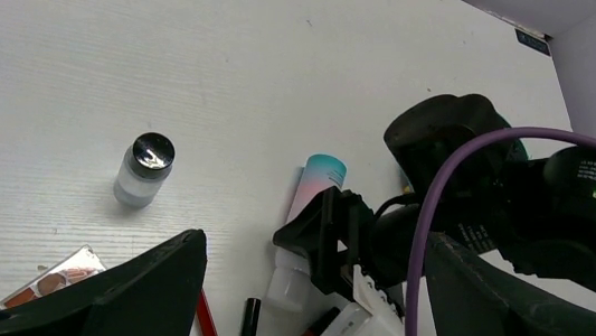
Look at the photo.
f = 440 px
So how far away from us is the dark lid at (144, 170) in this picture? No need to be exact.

That's 315 mm.

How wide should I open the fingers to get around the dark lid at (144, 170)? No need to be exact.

Best guess: 28 mm.

